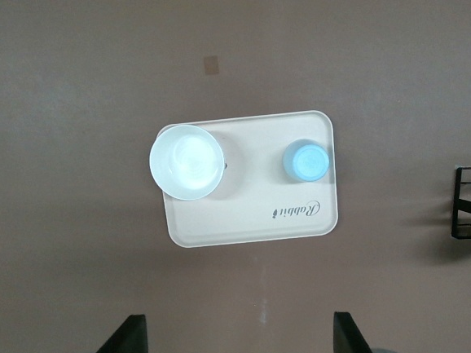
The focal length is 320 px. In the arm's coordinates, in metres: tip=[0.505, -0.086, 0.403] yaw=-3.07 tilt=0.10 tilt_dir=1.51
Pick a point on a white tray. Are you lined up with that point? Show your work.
White tray: at (256, 191)
Where the gripper would land: (258, 192)
Error right in the picture ~ -0.005 m
Error up in the picture ~ 0.001 m
Picture right, in the arm's axes = (cos(yaw), sin(yaw)) = (cos(-3.07), sin(-3.07)) = (-0.997, -0.072)
Picture up, in the arm's axes = (-sin(yaw), cos(yaw)) = (0.072, -0.997)
Move = error right * picture right + error up * picture up = -0.005 * (-0.997, -0.072) + 0.001 * (0.072, -0.997) = (0.005, -0.001) m
Goal = tip + move = (0.505, -0.086) + (0.005, -0.001) = (0.510, -0.087) m
Length of the move = sqrt(0.005**2 + (-0.001)**2) = 0.005 m
Lined up (within 0.02 m)? 0.005 < 0.02, so yes
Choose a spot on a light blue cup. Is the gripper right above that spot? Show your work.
Light blue cup: at (305, 159)
Where the gripper would land: (258, 192)
Error right in the picture ~ 0.072 m
Error up in the picture ~ 0.062 m
Picture right, in the arm's axes = (cos(yaw), sin(yaw)) = (cos(-3.07), sin(-3.07)) = (-0.997, -0.072)
Picture up, in the arm's axes = (-sin(yaw), cos(yaw)) = (0.072, -0.997)
Move = error right * picture right + error up * picture up = 0.072 * (-0.997, -0.072) + 0.062 * (0.072, -0.997) = (-0.067, -0.067) m
Goal = tip + move = (0.505, -0.086) + (-0.067, -0.067) = (0.438, -0.153) m
Length of the move = sqrt((-0.067)**2 + (-0.067)**2) = 0.095 m
Lined up (within 0.02 m)? 0.095 >= 0.02, so no
